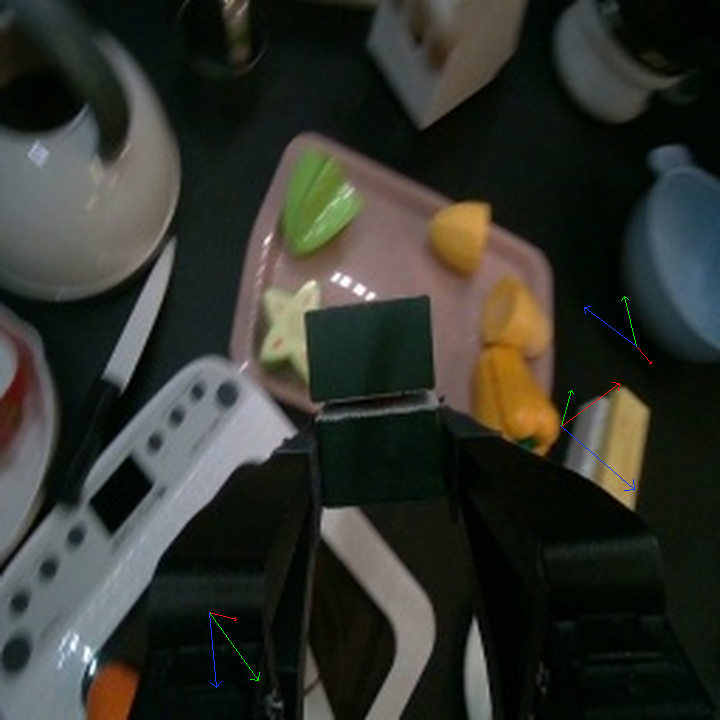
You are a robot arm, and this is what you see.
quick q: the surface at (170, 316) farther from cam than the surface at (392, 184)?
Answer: No
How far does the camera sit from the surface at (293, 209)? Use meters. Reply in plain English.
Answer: Relative to the camera, the surface at (293, 209) sits at a depth of 0.281 m.
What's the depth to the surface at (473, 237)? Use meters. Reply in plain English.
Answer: From where the picture was taken, the surface at (473, 237) is about 0.300 m away.
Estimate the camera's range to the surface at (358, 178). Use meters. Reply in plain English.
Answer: In this image, the depth of the surface at (358, 178) is roughly 0.314 m.
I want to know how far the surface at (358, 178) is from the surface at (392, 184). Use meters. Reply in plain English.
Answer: The 3D distance between the surface at (358, 178) and the surface at (392, 184) comes to 0.024 m.
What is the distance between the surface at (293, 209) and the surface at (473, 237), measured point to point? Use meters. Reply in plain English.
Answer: Measured point to point, the surface at (293, 209) and the surface at (473, 237) are 0.121 m apart.
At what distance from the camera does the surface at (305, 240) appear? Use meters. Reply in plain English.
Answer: Along the camera's viewing axis, the surface at (305, 240) is 0.282 m out.
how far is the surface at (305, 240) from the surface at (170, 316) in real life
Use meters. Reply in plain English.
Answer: The surface at (305, 240) lies at a distance from the surface at (170, 316) of about 0.089 m.
